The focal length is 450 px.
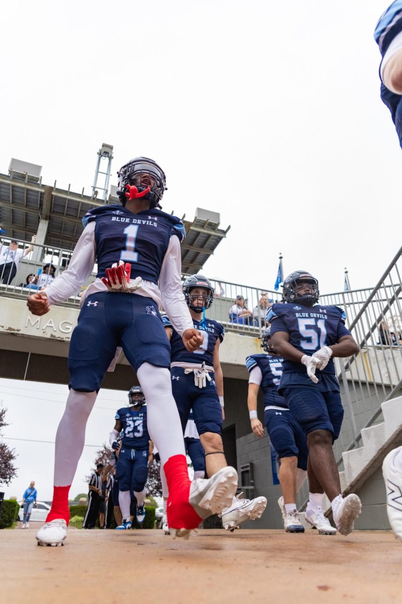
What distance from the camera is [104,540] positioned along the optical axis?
2.40 meters

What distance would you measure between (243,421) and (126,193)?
33.5 ft

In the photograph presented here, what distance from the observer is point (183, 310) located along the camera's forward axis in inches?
103

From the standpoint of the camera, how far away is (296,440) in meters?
4.61

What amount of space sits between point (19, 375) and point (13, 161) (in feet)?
30.8

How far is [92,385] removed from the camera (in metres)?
2.23

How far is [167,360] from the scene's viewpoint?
2193mm

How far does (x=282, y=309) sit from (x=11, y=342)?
7.55 metres

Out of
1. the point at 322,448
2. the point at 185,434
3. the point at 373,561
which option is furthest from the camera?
the point at 185,434

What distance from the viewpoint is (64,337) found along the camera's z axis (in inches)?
372

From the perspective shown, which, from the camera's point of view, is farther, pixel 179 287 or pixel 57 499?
pixel 179 287

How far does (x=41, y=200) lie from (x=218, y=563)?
1866 centimetres

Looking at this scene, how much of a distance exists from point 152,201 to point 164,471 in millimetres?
1642

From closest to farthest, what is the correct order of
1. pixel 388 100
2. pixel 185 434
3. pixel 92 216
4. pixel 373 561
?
pixel 373 561, pixel 388 100, pixel 92 216, pixel 185 434

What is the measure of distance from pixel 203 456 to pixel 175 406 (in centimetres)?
358

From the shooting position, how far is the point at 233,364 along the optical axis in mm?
10074

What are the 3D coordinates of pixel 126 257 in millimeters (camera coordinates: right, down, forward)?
(-414, -247, 2474)

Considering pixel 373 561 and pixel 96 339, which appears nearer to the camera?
pixel 373 561

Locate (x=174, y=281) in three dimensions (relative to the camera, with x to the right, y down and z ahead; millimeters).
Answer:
(-157, -120, 2675)

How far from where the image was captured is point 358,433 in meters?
5.60

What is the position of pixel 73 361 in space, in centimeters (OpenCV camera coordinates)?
(-64, 30, 226)

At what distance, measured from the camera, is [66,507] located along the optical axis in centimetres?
221
